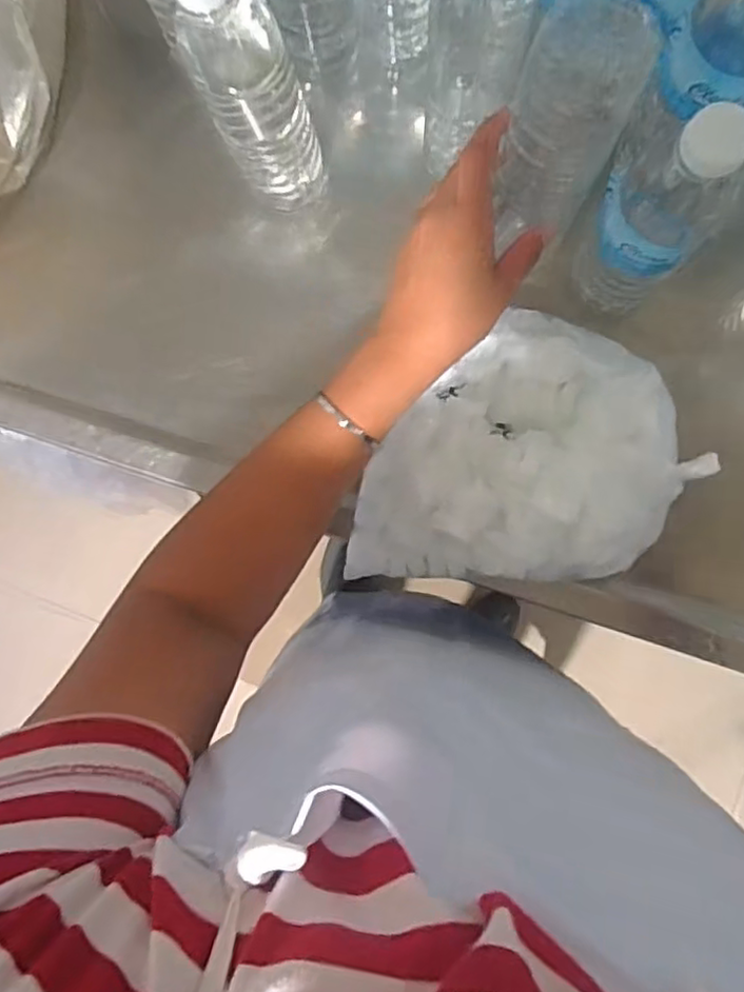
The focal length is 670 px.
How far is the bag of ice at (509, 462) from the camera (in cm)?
45.5
